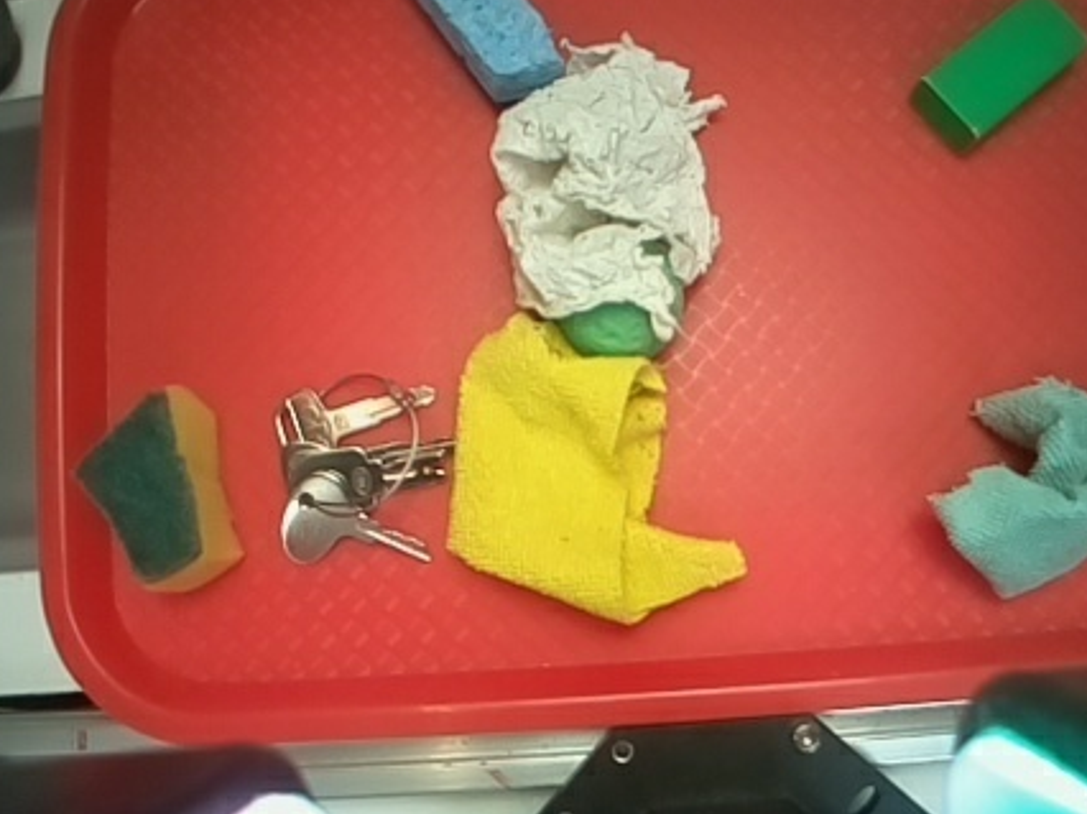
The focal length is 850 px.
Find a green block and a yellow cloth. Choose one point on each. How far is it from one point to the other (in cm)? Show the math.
Green block: pixel (1001, 65), depth ≈ 29.2 cm
Yellow cloth: pixel (570, 475), depth ≈ 27.5 cm
Offset across the image ≈ 21.1 cm
Depth offset = 29.2 - 27.5 = 1.7 cm
Total distance = √(offset across the image² + depth offset²) = √(21.1² + 1.7²) = 21.2 cm
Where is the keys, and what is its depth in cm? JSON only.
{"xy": [348, 470], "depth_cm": 28.3}
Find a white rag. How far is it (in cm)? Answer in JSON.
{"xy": [603, 197], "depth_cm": 27.0}
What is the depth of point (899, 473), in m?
0.291
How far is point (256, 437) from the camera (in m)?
0.285
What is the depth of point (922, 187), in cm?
29.9
